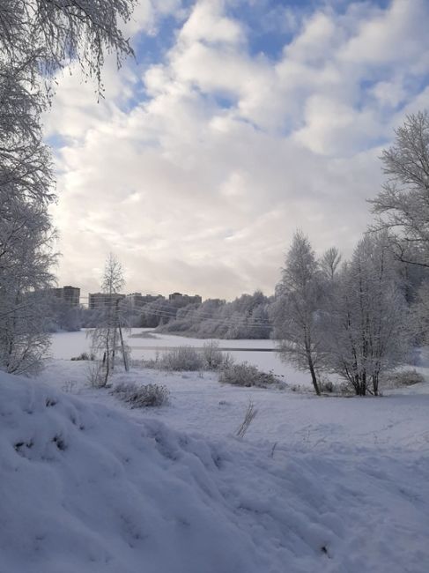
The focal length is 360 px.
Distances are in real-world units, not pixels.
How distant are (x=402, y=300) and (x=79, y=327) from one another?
181 ft

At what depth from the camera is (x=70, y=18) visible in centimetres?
394

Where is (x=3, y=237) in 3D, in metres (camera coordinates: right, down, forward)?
(-4.77, -1.10, 8.05)

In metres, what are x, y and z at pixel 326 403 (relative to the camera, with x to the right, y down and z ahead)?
(4.28, 4.47, 13.66)

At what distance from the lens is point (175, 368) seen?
27.9 m

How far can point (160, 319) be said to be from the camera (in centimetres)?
7744

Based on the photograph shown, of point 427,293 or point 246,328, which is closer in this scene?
point 427,293

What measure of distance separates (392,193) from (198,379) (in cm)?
1521

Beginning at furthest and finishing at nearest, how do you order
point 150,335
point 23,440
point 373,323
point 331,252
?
point 150,335 > point 331,252 > point 373,323 > point 23,440

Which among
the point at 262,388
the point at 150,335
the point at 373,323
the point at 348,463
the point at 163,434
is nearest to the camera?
the point at 163,434

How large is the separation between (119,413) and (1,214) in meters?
5.42

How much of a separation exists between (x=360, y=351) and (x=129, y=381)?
11522 millimetres

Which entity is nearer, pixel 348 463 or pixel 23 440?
pixel 23 440

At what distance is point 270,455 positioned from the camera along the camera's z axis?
434cm

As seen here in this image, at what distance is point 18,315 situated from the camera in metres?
12.8

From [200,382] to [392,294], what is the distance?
452 inches

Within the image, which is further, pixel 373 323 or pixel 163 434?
pixel 373 323

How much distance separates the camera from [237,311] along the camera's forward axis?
222ft

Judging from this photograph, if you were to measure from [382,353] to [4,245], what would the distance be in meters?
15.5

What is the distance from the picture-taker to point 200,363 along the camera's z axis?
28984 millimetres

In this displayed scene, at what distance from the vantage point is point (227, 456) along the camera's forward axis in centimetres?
400

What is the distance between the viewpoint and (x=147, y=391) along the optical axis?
1341cm

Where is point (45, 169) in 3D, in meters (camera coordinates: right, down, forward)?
(-3.58, -2.47, 7.56)
